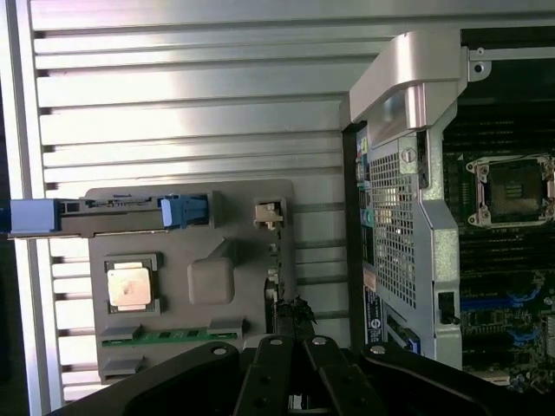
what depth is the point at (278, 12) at 36.0 centimetres.
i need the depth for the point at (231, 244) 33.6 centimetres.
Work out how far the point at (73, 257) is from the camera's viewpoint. 36.6 centimetres.
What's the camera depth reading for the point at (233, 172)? 36.8 centimetres.
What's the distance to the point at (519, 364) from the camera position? 36.4 centimetres.
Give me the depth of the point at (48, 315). 36.7 centimetres.
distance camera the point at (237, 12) 36.0 centimetres.
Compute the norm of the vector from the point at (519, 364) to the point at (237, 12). 48.4 centimetres.
